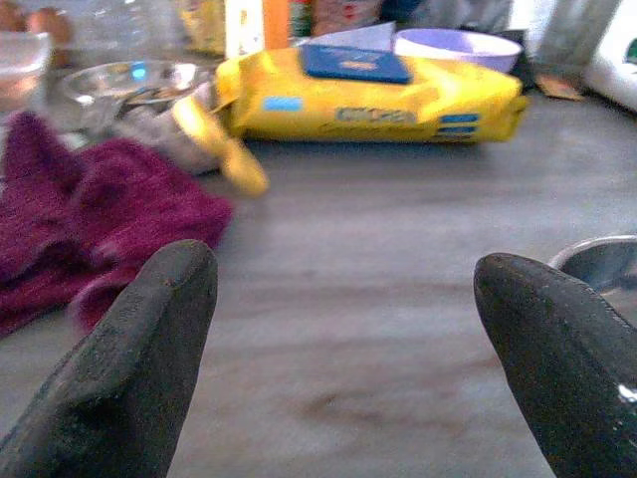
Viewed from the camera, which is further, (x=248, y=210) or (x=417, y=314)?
(x=248, y=210)

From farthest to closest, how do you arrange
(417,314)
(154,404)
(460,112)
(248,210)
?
(460,112) → (248,210) → (417,314) → (154,404)

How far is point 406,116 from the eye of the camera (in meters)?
0.31

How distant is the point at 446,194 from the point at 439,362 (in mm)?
151

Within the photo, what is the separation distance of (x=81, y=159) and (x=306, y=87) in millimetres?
163

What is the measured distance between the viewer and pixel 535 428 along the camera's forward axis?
3.01 inches

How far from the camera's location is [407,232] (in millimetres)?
252

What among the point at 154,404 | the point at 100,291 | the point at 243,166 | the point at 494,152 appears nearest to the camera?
the point at 154,404

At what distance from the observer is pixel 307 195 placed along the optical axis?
0.28 m

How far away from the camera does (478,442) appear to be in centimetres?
14.9

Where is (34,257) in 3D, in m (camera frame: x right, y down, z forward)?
(-0.128, 0.008, 0.179)

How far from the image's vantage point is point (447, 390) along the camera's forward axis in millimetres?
165

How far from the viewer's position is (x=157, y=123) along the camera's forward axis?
292 mm

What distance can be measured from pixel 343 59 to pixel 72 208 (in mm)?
240

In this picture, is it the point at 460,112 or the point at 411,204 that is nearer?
the point at 411,204

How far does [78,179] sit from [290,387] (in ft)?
0.50

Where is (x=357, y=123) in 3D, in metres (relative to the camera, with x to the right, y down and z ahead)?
(0.027, -0.086, 0.304)

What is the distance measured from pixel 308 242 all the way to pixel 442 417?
119mm

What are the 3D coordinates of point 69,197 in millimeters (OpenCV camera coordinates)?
(-128, -21, 203)

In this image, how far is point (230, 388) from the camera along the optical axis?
160 millimetres

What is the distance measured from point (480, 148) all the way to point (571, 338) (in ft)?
1.09

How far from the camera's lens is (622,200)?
30.5cm

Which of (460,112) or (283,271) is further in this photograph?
(460,112)
